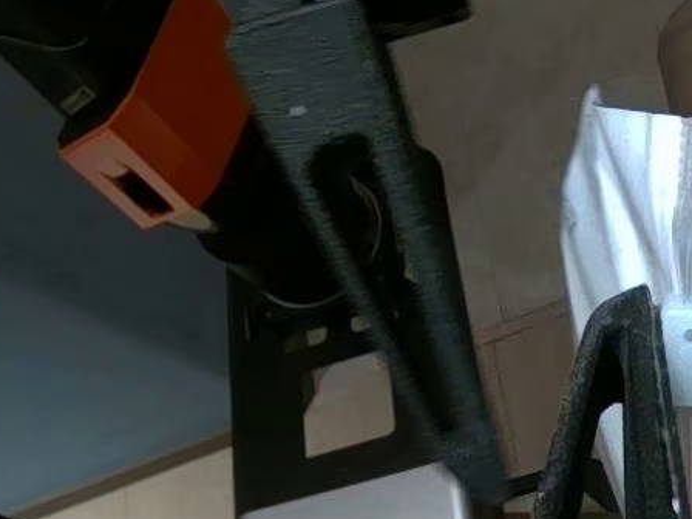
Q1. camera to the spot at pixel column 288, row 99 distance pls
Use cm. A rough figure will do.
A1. 13 cm.

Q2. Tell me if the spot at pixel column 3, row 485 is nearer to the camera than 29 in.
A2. No.

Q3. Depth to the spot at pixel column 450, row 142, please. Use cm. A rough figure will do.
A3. 160 cm.

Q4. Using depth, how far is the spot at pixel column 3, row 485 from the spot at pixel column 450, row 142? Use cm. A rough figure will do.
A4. 86 cm.

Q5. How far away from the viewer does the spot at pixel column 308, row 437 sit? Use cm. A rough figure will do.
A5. 62 cm.

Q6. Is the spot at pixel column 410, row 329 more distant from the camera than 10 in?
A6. No.

